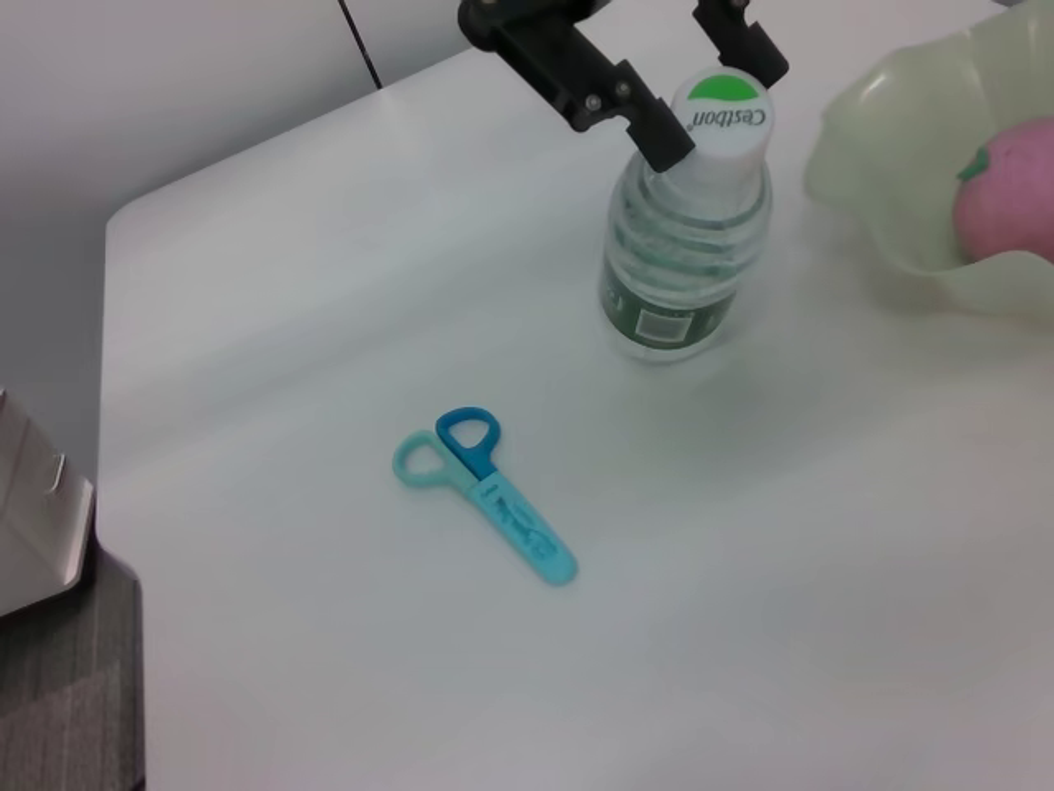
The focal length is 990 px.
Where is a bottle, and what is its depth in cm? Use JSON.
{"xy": [689, 223], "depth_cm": 36.9}
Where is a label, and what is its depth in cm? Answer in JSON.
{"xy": [652, 325], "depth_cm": 42.1}
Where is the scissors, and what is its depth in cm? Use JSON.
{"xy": [466, 470], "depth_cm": 44.3}
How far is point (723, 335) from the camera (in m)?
0.465
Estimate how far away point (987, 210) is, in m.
0.413
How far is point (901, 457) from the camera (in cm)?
38.4
